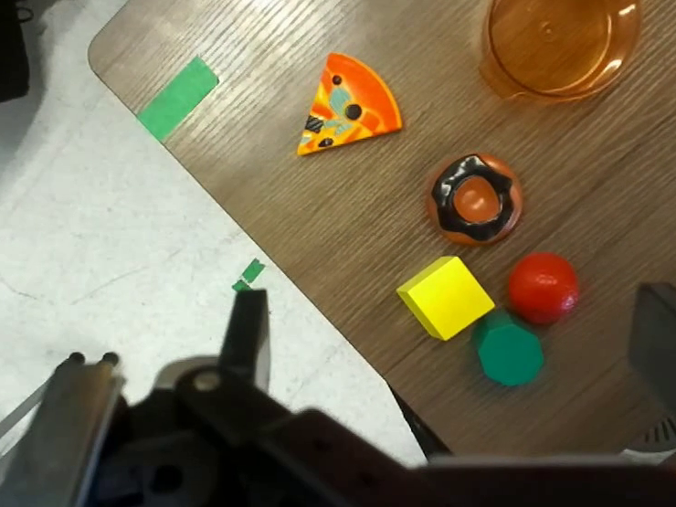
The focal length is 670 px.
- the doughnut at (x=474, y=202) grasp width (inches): 2.3
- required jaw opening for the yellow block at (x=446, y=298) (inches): 1.8
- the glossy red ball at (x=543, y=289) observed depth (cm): 40.8
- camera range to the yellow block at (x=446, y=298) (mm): 423
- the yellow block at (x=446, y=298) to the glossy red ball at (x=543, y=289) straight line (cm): 5.9
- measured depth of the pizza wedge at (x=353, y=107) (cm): 42.2
